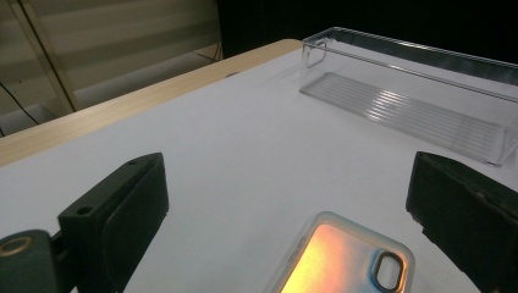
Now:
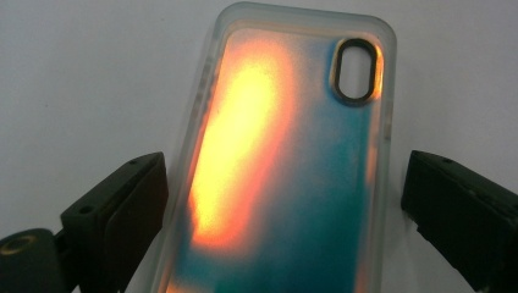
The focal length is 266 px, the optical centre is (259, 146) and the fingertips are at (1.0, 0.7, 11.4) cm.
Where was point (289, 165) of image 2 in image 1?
out of view
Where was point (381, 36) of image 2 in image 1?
[407, 256]
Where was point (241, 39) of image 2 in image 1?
[324, 230]
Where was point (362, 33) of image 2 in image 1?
[396, 251]
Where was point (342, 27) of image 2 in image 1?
[384, 243]
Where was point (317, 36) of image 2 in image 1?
[368, 242]
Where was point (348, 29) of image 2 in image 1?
[388, 246]
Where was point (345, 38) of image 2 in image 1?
[385, 250]
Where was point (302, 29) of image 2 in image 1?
[360, 236]
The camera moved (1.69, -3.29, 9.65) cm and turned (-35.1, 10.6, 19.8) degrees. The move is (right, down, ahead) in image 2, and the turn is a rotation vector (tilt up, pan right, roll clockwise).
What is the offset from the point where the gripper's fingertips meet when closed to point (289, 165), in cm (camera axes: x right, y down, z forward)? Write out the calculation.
In image 1: out of view, so can't triangulate
Depth by eye ≈ 10.4 cm
Right of the camera = (x - centre x) × depth / focal length = (289 - 259) × 10.4 / 266 = 1.2 cm
Down from the camera = (y - centre y) × depth / focal length = (165 - 146) × 10.4 / 266 = 0.7 cm
Offset = (right, down, depth) - fingertips = (1.2, 0.7, 10.4) - (1.0, 0.7, 11.4) = (0.2, 0.0, -1.0) cm
Is that point where the fingertips would close? yes
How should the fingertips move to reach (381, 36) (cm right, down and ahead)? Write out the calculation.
In image 1: (407, 256)
Lens distortion: small
With the camera's turn undone = (407, 256) rotated by (35.1, -10.6, -19.8) degrees = (346, 43)
Disparity in x = 346 - 381 = -35 px
Pixels from centre = 346 - 259 = 87 px
Depth = (focal length × move right - pixels from centre × move ahead) / disparity = (266 × 1.69 - 87 × 9.65) / (-35) = (449.54 - 839.55) / (-35) = -390.01 / (-35) = 11.1 cm
Right of the camera = (x - centre x) × depth / focal length = (381 - 259) × 11.1 / 266 = 5.1 cm
Down from the camera = (y - centre y) × depth / focal length = (36 - 146) × 11.1 / 266 = -4.6 cm
Offset = (right, down, depth) - fingertips = (5.1, -4.6, 11.1) - (1.0, 0.7, 11.4) = (4.1, -5.3, -0.3) cm
Is that point where the fingertips would close? no
